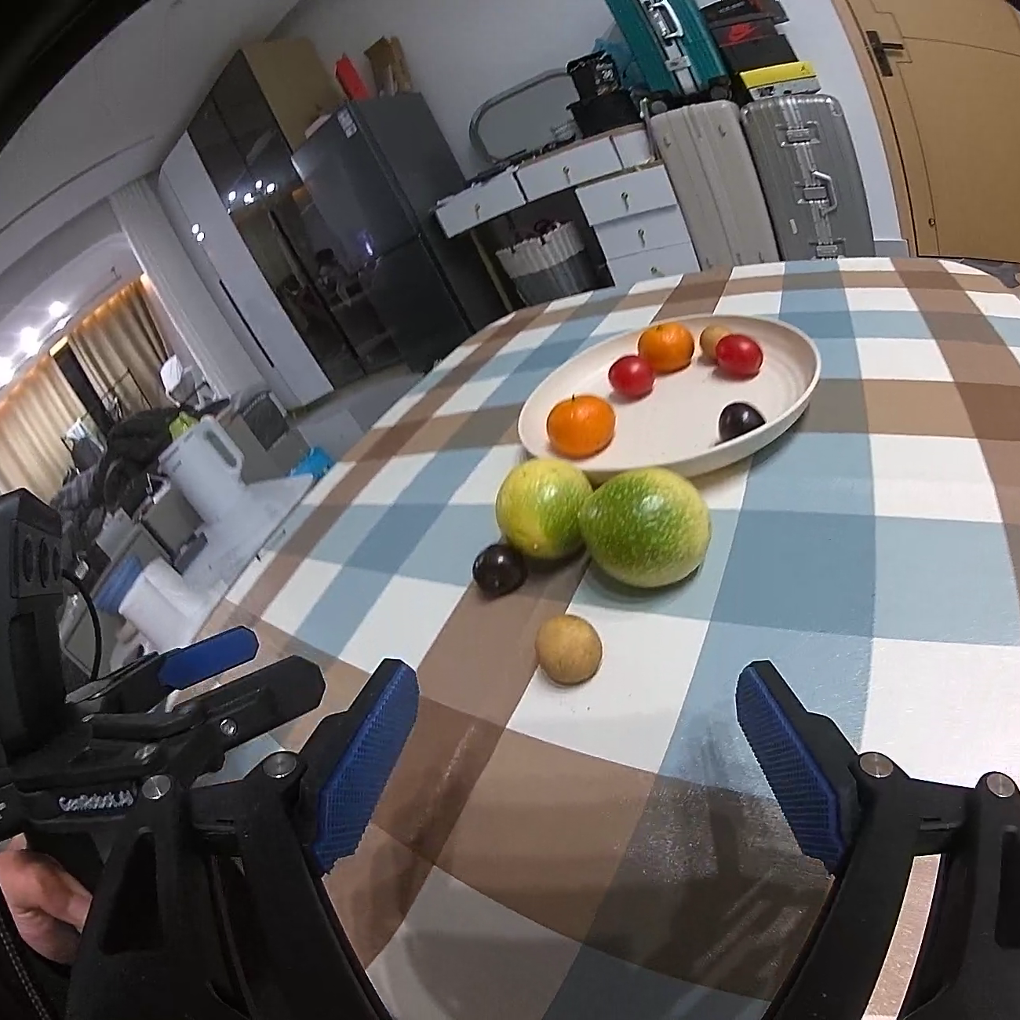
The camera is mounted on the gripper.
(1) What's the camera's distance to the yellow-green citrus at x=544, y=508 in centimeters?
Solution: 21.3 cm
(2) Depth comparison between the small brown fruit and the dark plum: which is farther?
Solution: the dark plum
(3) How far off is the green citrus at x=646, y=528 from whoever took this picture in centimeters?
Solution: 17.9 cm
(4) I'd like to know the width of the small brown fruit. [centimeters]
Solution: 2.7 cm
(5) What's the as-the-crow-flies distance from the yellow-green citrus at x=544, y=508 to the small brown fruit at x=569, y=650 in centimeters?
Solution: 6.7 cm
